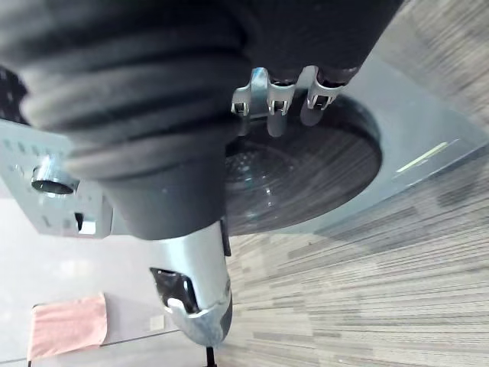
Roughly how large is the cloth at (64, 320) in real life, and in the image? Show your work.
Actual size: about 25.4 cm
Edges: (61, 303), (70, 350)
Size in pixels = sqrt((70 - 61)^2 + (350 - 303)^2) = 48 px
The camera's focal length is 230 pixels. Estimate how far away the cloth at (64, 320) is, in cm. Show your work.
Distance from the camera = focal length * actual size / size in pixels = 230 * 25.4 / 48 = 121.7 cm
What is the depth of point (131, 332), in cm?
139.5
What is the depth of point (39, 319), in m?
1.22
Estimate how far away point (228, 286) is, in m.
0.11
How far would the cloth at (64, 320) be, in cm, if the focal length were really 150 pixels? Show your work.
Distance from the camera = focal length * actual size / size in pixels = 150 * 25.4 / 48 = 79.4 cm
